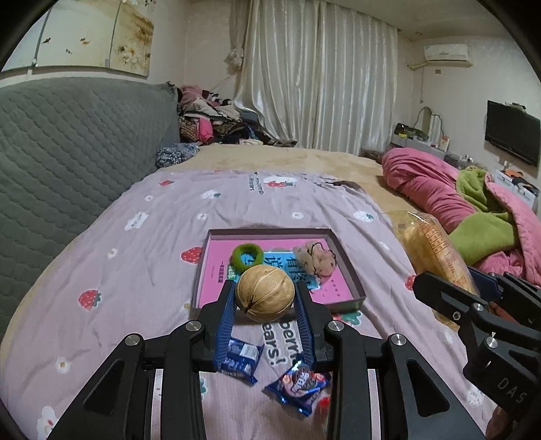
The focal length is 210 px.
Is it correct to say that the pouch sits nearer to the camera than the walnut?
no
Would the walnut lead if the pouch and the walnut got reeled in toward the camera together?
yes
